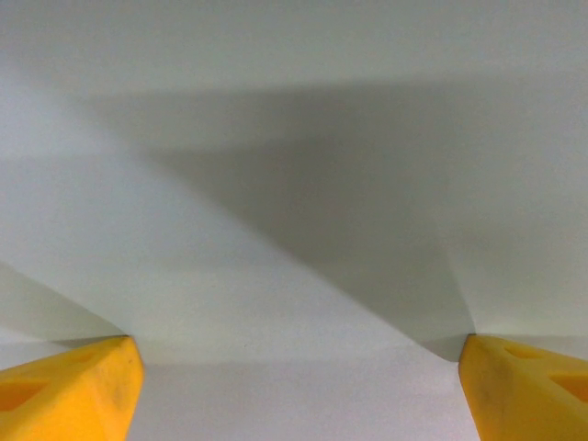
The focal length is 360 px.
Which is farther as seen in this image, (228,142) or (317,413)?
(317,413)

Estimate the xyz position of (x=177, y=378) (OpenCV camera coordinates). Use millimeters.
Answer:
(-32, 44, 99)

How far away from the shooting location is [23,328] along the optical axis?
0.090m

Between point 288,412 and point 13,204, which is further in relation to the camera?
point 288,412

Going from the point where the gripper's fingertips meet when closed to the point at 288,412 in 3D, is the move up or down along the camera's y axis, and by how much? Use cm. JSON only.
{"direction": "down", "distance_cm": 2.2}

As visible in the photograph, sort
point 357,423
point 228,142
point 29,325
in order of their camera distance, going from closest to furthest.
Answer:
point 228,142
point 29,325
point 357,423

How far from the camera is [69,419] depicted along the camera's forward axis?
0.067 m

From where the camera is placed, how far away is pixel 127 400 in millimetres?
88

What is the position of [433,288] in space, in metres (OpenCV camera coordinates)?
(0.032, 0.016, 0.082)

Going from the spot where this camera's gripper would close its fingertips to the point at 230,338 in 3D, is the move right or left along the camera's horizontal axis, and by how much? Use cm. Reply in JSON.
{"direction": "left", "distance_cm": 1.8}

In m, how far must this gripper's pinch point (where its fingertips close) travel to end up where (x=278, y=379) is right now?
0.012

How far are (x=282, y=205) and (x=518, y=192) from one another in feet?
0.151

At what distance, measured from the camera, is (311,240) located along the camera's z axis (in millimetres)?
76

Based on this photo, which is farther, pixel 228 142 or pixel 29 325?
pixel 29 325

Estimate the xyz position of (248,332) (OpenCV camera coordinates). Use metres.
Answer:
(-0.011, 0.028, 0.090)

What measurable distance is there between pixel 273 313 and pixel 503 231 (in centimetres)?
5.4

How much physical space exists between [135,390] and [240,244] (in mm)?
51

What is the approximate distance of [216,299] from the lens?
84 mm

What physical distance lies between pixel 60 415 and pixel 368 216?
6.8 centimetres

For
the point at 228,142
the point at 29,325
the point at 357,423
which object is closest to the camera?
the point at 228,142

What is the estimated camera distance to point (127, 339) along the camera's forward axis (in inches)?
3.50

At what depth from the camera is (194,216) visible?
0.073 meters

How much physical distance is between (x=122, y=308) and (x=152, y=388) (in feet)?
0.101

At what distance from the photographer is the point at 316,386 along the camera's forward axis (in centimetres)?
10.1

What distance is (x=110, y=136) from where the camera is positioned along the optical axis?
0.065 meters

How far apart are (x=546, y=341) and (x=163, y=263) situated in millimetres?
96

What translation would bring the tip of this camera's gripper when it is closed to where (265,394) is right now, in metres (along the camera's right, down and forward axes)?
(-0.010, 0.015, 0.009)
